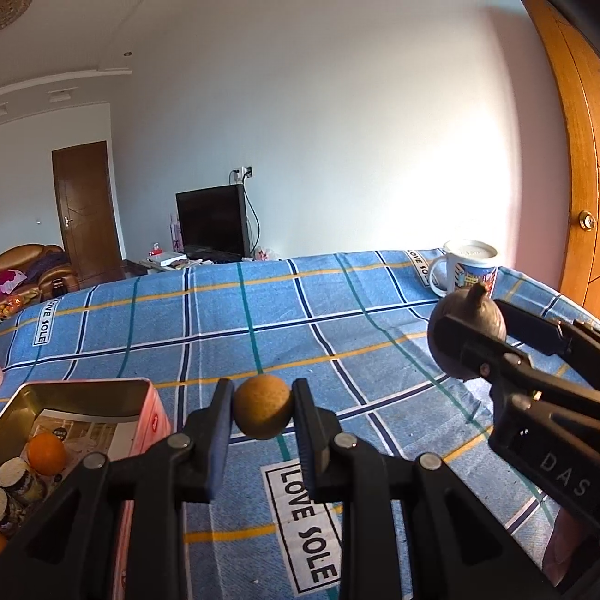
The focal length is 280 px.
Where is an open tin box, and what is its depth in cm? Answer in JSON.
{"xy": [54, 411], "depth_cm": 21.1}
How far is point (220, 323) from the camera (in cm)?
34.8
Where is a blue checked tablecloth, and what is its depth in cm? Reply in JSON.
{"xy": [271, 323], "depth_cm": 35.1}
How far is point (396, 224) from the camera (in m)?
1.087
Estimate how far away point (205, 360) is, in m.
0.301
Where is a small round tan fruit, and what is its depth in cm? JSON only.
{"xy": [262, 406], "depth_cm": 10.2}
